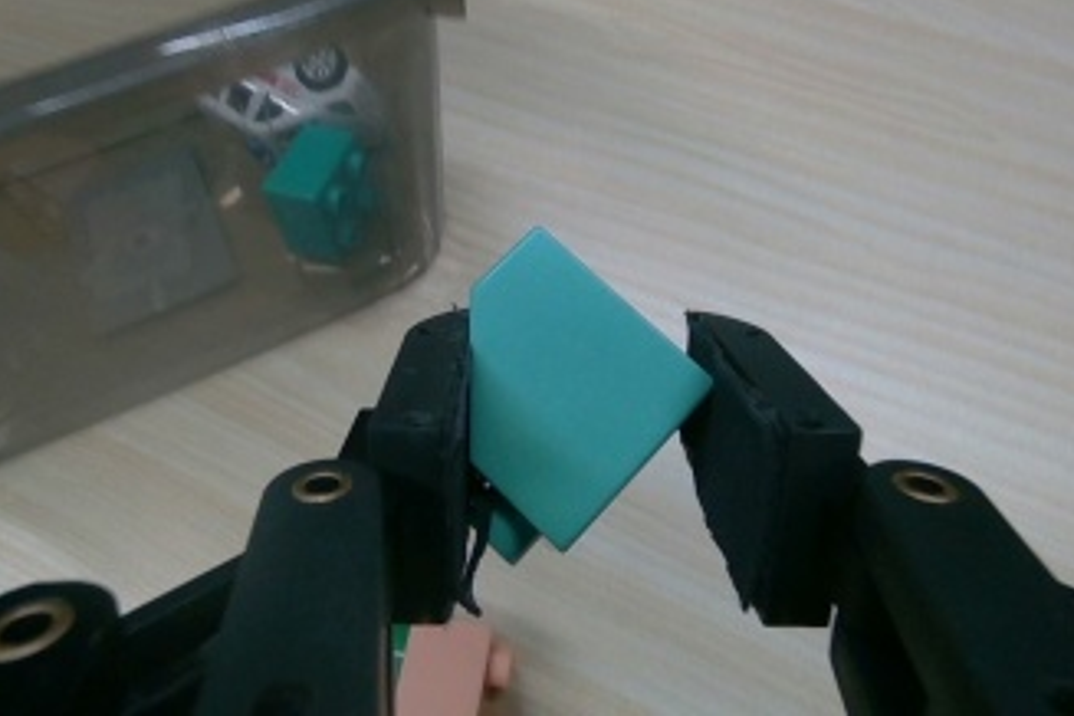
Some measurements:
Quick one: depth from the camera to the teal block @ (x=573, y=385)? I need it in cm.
roughly 9.0 centimetres
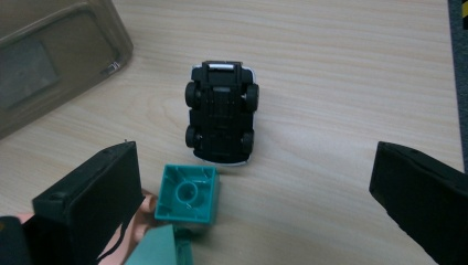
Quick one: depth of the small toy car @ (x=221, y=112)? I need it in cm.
roughly 14.6 centimetres
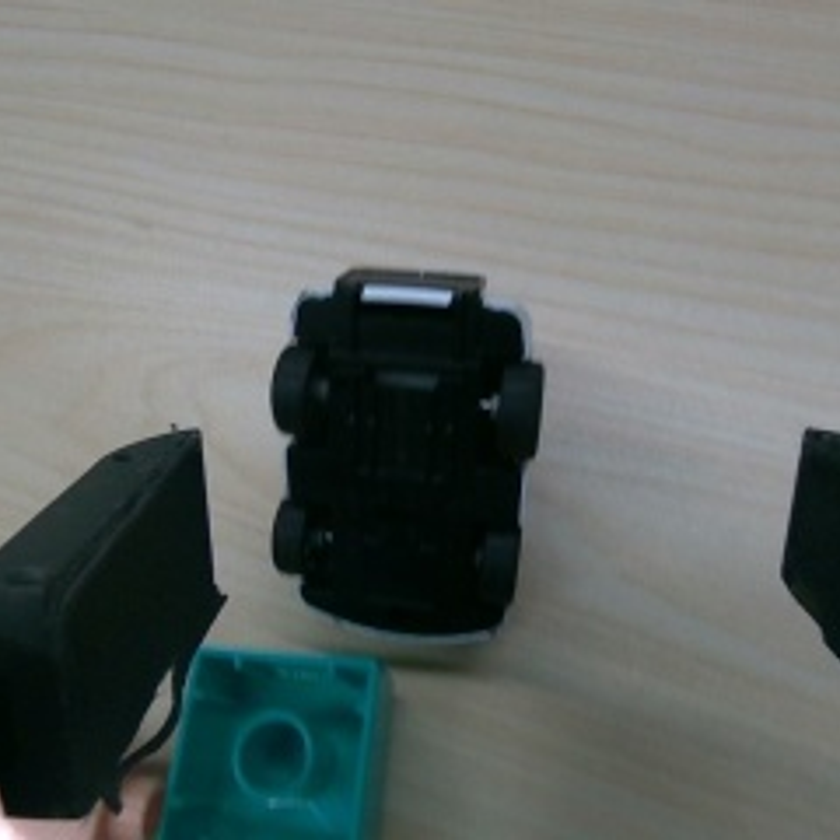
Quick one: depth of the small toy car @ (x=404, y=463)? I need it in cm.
roughly 12.7 centimetres
